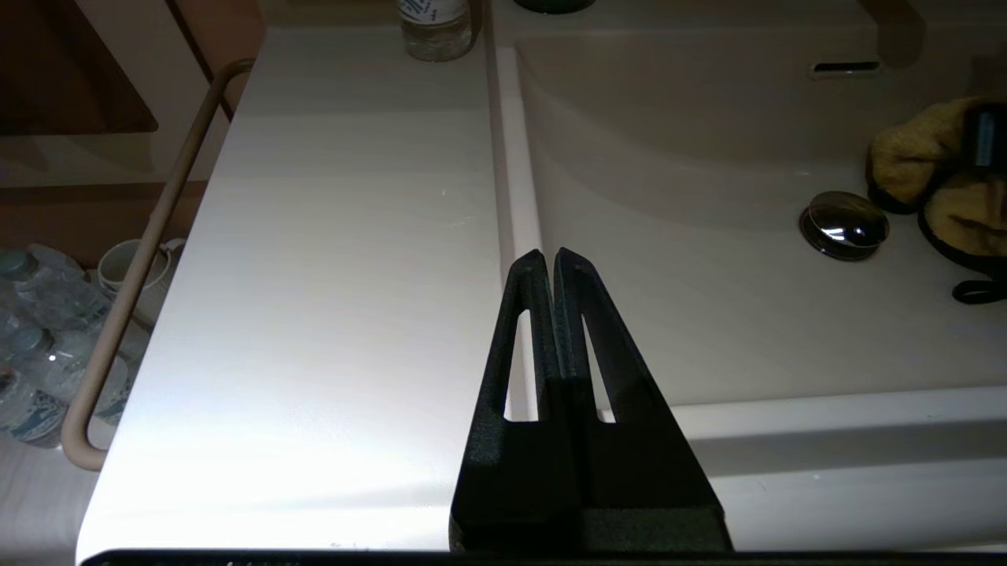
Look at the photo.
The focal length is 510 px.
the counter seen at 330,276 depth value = 39.8 centimetres
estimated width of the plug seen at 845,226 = 6.9 centimetres
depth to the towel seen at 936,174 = 47.0 centimetres
